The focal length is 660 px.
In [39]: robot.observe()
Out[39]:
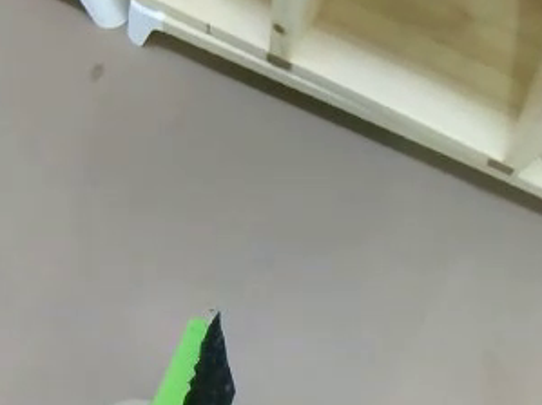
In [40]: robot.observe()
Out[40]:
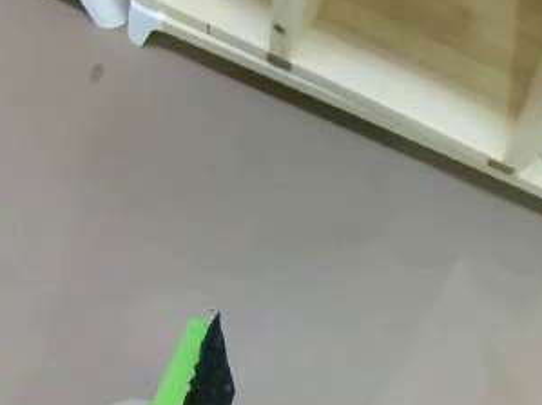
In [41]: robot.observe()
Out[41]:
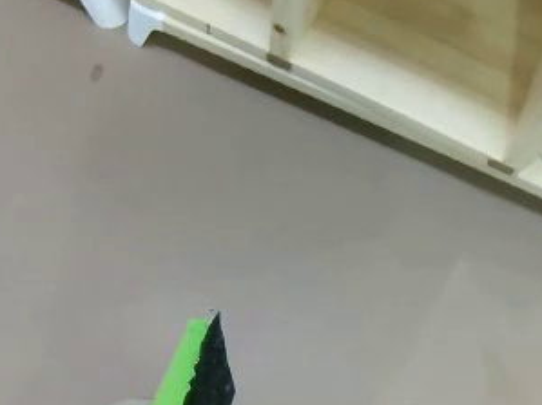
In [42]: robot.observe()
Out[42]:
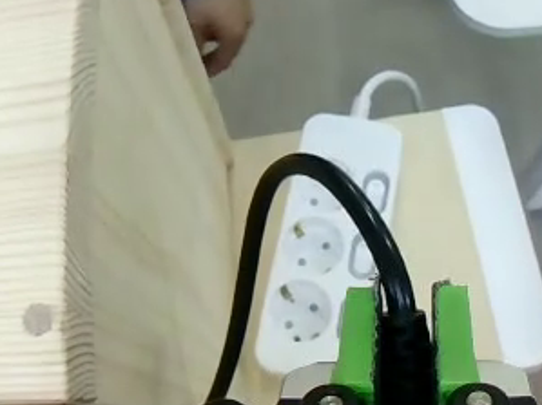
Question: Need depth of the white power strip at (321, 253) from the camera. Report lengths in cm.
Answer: I'd say 41.0 centimeters.

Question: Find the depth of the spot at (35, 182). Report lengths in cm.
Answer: About 16.4 centimeters.

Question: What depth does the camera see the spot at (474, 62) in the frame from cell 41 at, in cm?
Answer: Roughly 49.3 centimeters from the viewpoint.

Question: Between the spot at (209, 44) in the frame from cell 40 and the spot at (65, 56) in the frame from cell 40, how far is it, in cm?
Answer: About 14.4 centimeters, straight-line.

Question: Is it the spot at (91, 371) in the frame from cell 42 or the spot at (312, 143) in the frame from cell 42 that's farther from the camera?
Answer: I think the spot at (312, 143) in the frame from cell 42.

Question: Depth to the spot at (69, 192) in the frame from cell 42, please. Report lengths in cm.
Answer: The depth is 16.5 centimeters.

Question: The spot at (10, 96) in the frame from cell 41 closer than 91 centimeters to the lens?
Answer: Yes

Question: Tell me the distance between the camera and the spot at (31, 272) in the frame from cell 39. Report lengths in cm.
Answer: The depth is 50.4 centimeters.

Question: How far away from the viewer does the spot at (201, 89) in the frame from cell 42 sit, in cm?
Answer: Its depth is about 37.4 centimeters.

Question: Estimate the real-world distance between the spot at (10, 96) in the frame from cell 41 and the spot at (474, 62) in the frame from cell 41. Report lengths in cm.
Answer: About 39.9 centimeters apart.

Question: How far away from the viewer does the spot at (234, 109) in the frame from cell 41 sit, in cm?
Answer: About 55.3 centimeters.

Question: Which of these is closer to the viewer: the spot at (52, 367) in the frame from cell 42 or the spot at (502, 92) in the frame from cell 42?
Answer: The spot at (52, 367) in the frame from cell 42 is closest.

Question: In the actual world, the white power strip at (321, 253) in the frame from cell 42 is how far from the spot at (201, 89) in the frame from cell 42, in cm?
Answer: approx 12.5 centimeters

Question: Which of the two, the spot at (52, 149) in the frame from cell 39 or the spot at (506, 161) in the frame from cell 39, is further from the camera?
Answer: That's the spot at (52, 149) in the frame from cell 39.

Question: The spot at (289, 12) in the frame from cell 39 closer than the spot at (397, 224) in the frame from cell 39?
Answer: Yes

